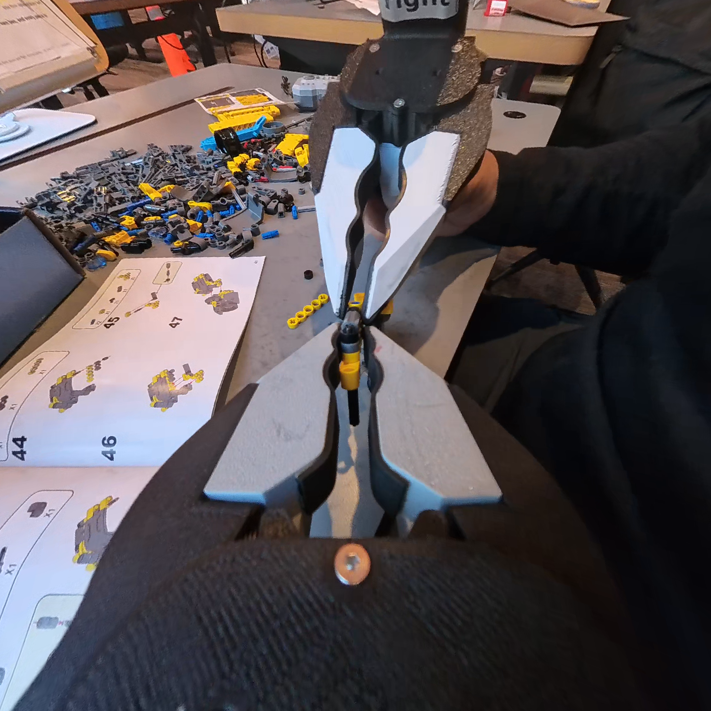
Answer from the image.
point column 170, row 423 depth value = 0.159 meters
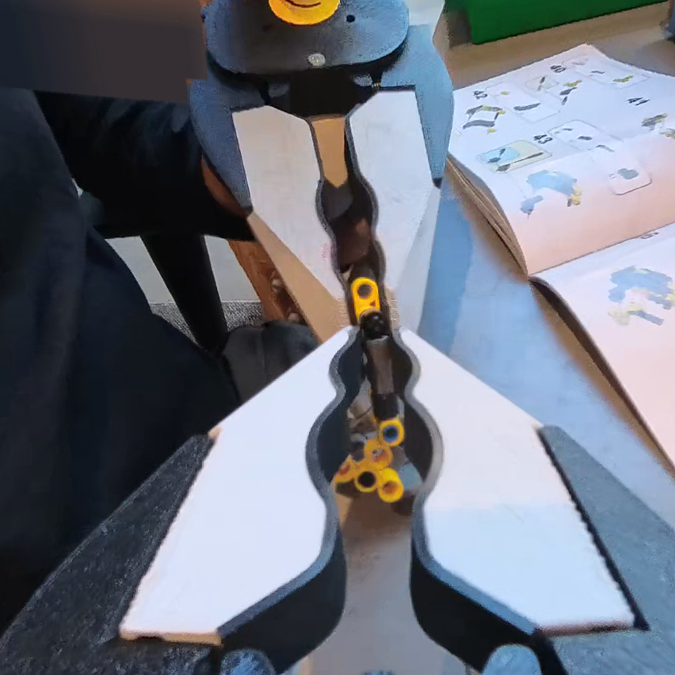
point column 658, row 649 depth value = 0.055 meters
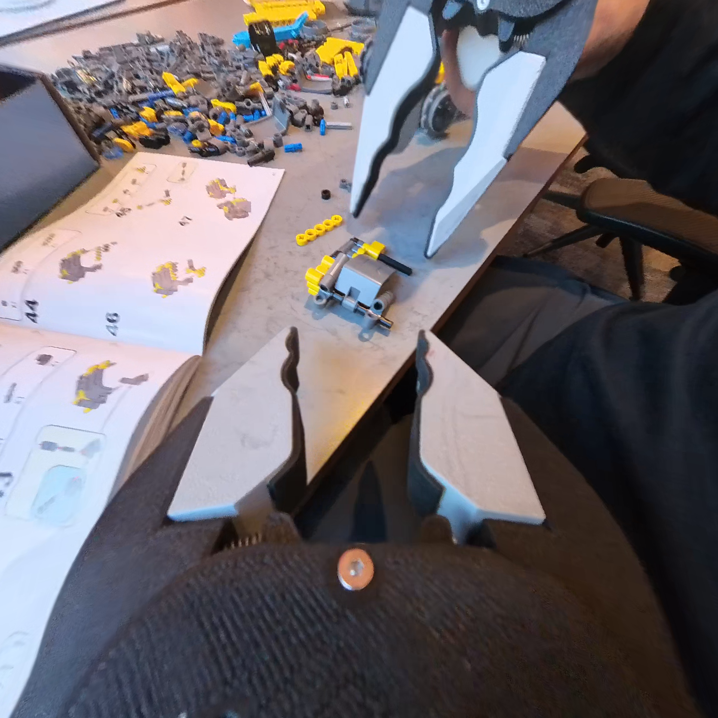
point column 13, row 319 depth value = 0.168 meters
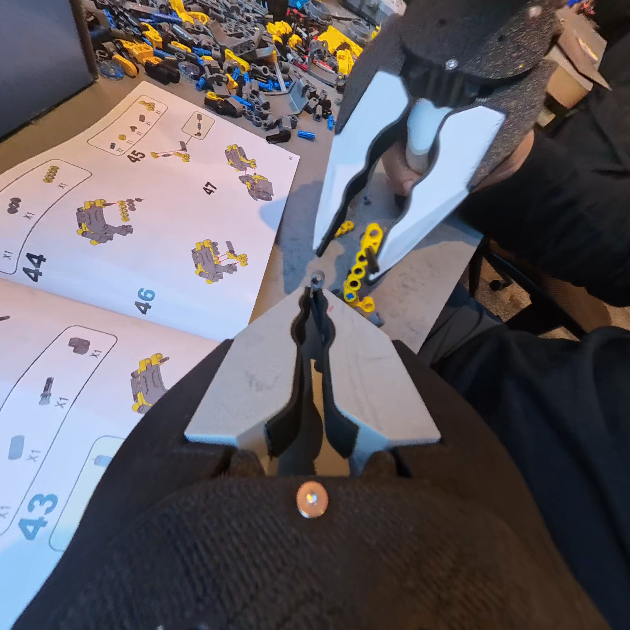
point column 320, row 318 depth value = 0.134 meters
